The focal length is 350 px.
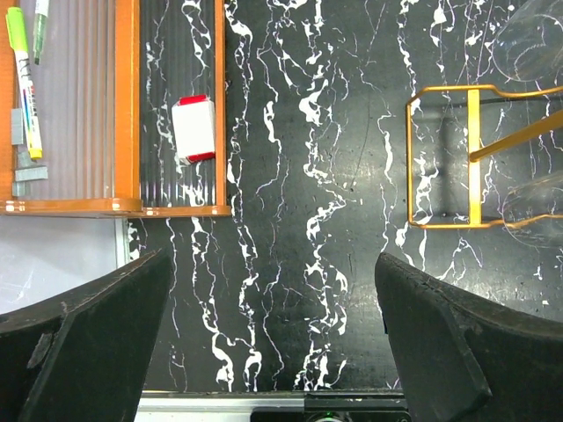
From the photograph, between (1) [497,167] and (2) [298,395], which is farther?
(2) [298,395]

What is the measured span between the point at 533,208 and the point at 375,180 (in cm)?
18.1

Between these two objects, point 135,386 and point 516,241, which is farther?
point 516,241

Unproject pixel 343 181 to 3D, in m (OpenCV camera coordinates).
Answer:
(0.084, -0.039, 0.425)

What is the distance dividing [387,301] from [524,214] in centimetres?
36.1

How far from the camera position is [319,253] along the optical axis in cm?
42.8

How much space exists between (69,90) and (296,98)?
0.25m

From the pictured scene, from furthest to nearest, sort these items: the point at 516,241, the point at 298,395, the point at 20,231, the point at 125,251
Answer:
the point at 125,251, the point at 298,395, the point at 516,241, the point at 20,231

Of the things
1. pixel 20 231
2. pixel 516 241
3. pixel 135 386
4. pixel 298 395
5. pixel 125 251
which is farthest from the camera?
pixel 125 251

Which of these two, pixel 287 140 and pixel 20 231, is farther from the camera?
pixel 287 140

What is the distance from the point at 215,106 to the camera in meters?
0.43

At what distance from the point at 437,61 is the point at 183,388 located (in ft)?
1.71

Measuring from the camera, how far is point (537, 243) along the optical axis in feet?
1.29

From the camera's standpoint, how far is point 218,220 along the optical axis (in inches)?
17.57

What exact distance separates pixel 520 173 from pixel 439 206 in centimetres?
9.8

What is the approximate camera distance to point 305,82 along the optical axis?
0.43 m

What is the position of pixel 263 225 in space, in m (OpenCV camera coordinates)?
(-0.015, 0.015, 0.438)

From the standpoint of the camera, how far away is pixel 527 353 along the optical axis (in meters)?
0.06

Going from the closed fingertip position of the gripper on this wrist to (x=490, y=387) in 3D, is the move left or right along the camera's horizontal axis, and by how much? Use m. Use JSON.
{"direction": "right", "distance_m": 0.045}

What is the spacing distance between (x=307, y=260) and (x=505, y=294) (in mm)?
234

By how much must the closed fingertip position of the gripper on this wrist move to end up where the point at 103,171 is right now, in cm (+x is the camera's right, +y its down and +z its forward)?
(-15.1, -5.6, 15.7)

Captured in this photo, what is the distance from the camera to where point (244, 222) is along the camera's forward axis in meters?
0.44

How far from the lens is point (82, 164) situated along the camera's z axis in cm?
31.1

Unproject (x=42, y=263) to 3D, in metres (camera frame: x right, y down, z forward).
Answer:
(-0.257, 0.055, 0.378)

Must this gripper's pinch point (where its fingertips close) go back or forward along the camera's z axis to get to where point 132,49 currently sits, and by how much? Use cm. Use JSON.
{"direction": "forward", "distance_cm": 14.5}

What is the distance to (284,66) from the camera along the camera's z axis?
0.43 m

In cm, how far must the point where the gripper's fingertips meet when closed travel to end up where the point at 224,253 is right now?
30.4
